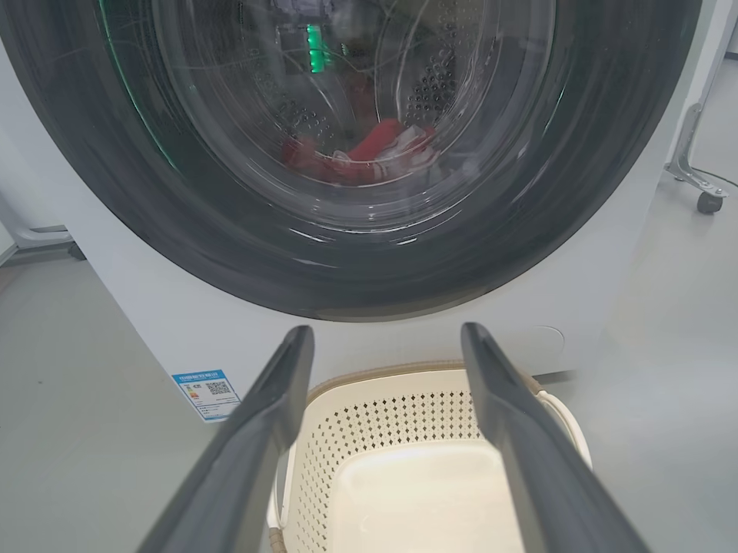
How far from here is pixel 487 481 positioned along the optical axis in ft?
1.42

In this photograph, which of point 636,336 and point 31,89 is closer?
point 31,89

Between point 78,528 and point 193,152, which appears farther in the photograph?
point 78,528

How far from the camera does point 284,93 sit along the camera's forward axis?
0.35 m

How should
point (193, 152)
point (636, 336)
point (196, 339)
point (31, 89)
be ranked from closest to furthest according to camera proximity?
point (31, 89), point (193, 152), point (196, 339), point (636, 336)

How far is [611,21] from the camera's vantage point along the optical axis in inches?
9.43

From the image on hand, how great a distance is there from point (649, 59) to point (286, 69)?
0.28 metres

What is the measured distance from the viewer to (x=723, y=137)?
1.23m

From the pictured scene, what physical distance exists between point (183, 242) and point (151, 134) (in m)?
0.09

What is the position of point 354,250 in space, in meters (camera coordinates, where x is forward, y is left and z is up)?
(0.340, 0.013, 0.022)

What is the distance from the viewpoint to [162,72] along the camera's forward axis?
0.28 metres

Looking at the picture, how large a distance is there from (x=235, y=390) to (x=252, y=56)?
37.6 cm

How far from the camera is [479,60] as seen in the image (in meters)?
0.32

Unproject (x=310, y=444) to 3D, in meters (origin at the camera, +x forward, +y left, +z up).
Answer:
(0.403, 0.062, -0.179)

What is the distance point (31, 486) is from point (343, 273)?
550 millimetres

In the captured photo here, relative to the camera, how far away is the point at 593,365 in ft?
1.82

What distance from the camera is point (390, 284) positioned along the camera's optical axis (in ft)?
1.14
